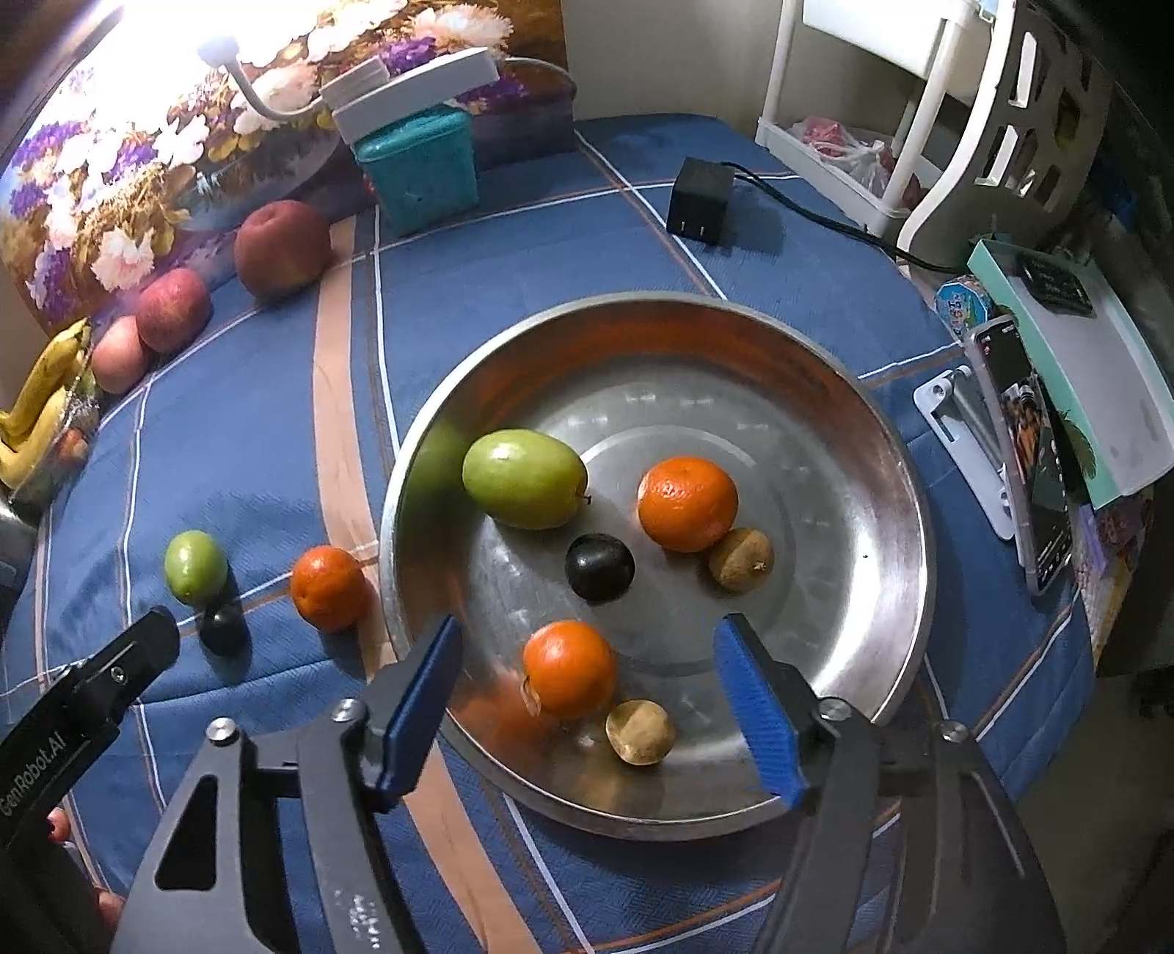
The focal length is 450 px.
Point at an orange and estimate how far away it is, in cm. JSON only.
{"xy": [687, 501], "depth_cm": 16.3}
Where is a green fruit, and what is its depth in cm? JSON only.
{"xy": [523, 478], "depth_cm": 16.5}
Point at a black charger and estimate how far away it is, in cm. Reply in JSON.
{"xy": [703, 187], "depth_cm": 23.2}
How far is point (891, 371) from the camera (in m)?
0.227
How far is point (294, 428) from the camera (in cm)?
21.2
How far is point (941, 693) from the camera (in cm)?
15.9
